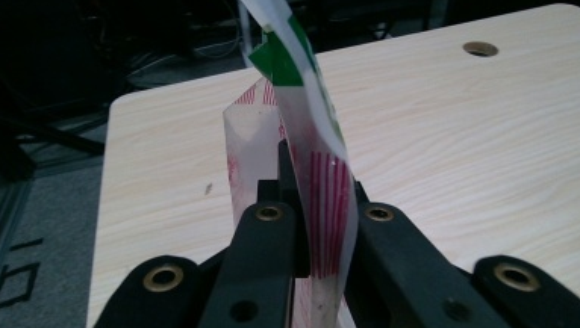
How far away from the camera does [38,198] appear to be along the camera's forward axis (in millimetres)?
1163

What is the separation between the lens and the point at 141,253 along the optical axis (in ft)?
0.95

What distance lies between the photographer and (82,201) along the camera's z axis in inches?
44.99

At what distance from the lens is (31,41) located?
1113 millimetres

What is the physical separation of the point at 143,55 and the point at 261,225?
76.34 inches

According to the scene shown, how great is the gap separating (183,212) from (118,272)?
0.247 ft

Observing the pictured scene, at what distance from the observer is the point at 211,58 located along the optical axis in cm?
181.2

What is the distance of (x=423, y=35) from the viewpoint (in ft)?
1.79

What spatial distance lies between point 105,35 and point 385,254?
1945 mm

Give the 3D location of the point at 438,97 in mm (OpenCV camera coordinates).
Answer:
(192, -86, 427)

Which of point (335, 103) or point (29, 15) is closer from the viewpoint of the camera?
point (335, 103)

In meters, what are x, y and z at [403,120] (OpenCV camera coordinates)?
(0.137, -0.053, 0.398)

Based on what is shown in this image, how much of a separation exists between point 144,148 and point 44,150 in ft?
4.17

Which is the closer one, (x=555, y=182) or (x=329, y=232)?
(x=329, y=232)

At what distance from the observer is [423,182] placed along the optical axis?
0.33 metres

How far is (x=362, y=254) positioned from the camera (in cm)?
7.1

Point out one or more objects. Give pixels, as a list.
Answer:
- pouch [320, 201]

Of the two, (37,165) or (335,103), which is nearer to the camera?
(335,103)
